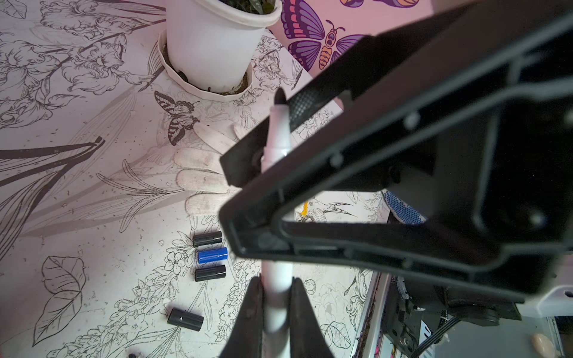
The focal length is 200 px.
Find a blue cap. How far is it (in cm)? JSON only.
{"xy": [212, 255], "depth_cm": 24.2}
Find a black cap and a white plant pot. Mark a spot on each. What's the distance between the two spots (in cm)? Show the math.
Black cap: at (182, 318), depth ≈ 20.6 cm
White plant pot: at (213, 34), depth ≈ 25.9 cm
Offset across the image ≈ 30.9 cm
Depth offset = 25.9 - 20.6 = 5.3 cm
Distance = √(offset across the image² + depth offset²) = √(30.9² + 5.3²) = 31.4 cm
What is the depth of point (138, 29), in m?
0.34
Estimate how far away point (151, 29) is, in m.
0.35
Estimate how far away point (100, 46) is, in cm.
29.4
